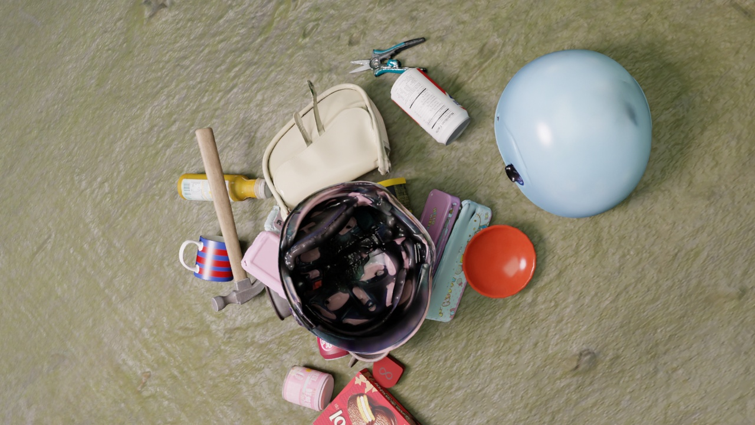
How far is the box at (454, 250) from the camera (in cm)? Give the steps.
Edges: (478, 203), (434, 320)
Real size ~ 21.6 cm
Size in the image = sqrt((478 - 434)**2 + (320 - 203)**2) = 125 px
Focal length ~ 540 px
Depth = focal length * real size / size in the image = 540 * 21.6 / 125 = 93.3 cm
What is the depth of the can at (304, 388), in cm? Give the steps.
Edges: (284, 380), (332, 394)
Real size ~ 9.2 cm
Size in the image = sqrt((332 - 284)**2 + (394 - 380)**2) = 50 px
Depth = focal length * real size / size in the image = 540 * 9.2 / 50 = 99.4 cm
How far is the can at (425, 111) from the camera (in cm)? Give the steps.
Edges: (398, 77), (461, 134)
Real size ~ 14.4 cm
Size in the image = sqrt((461 - 398)**2 + (134 - 77)**2) = 85 px
Depth = focal length * real size / size in the image = 540 * 14.4 / 85 = 91.5 cm
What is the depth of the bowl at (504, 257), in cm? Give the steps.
Edges: (462, 259), (536, 259)
Real size ~ 12.3 cm
Size in the image = 536 - 462 = 74 px
Depth = focal length * real size / size in the image = 540 * 12.3 / 74 = 89.8 cm
